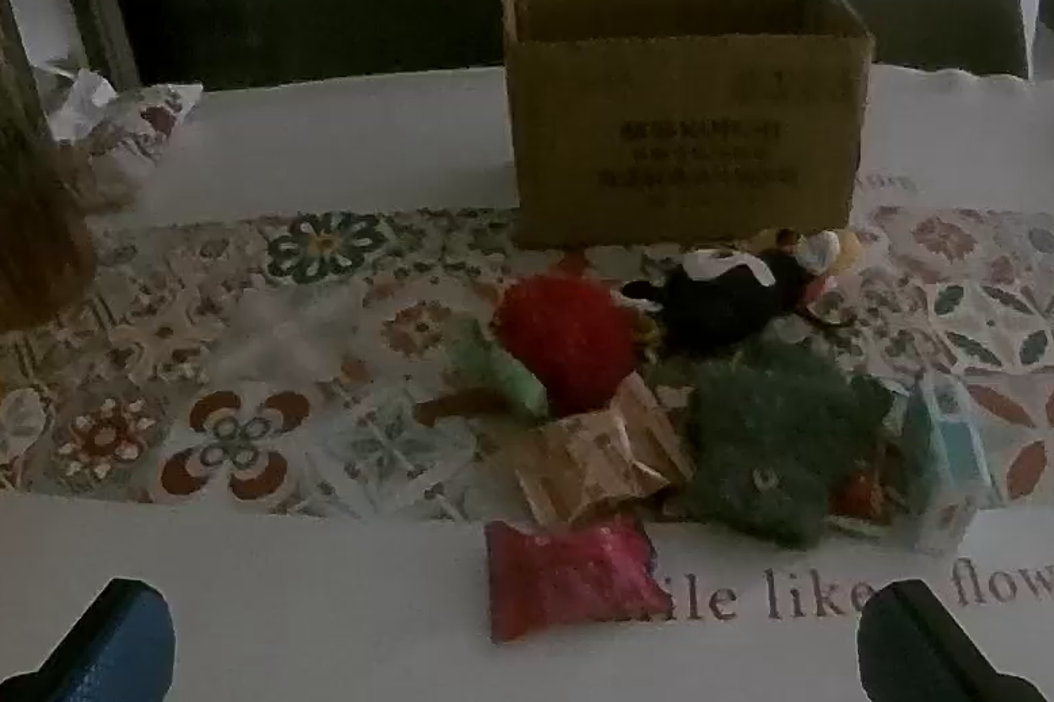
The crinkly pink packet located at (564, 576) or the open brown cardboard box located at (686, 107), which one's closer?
The crinkly pink packet
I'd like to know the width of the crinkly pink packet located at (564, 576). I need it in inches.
1.7in
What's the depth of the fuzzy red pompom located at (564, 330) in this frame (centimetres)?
42.3cm
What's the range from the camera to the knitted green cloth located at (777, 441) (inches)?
15.0in
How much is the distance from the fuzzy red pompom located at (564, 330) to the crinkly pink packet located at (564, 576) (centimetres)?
13.0cm
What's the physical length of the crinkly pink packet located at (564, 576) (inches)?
2.9in
